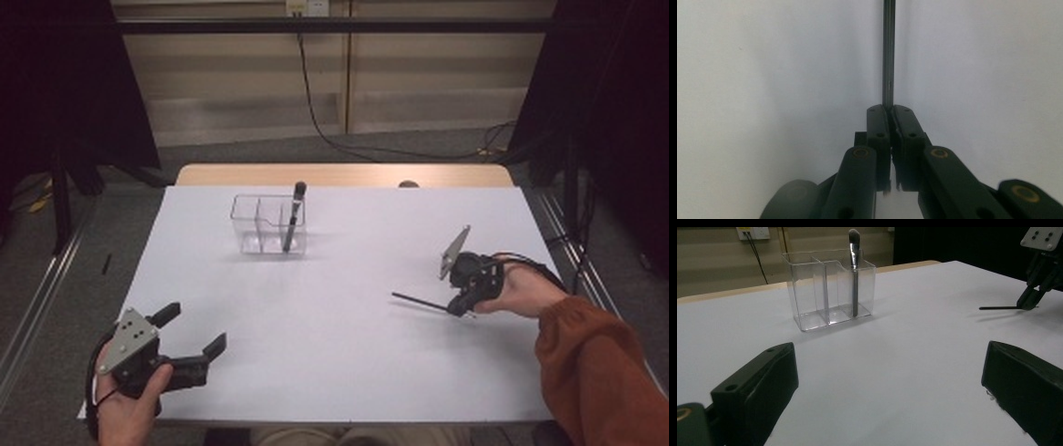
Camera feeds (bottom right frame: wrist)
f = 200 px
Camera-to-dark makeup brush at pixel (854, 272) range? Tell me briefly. Roughly 28.8cm.
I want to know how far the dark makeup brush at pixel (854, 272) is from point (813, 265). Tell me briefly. Looks like 6.0cm.
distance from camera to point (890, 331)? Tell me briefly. Close to 31.5cm.
